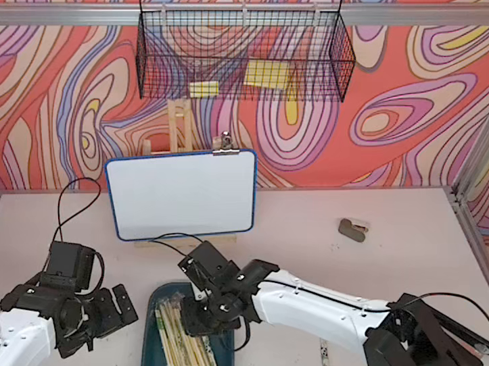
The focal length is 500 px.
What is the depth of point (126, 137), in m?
1.150
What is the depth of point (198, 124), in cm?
112.9
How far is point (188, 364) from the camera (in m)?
0.914
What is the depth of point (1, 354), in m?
0.520
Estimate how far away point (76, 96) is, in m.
1.072
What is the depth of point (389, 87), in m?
1.067
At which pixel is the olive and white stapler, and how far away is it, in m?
(346, 227), 1.128 m
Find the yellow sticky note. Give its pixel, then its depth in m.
(263, 73), 0.912 m
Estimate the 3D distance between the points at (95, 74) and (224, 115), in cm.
29.1
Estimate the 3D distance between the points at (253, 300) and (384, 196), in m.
0.729
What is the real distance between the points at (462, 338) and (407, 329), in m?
0.450
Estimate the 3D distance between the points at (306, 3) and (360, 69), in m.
0.190
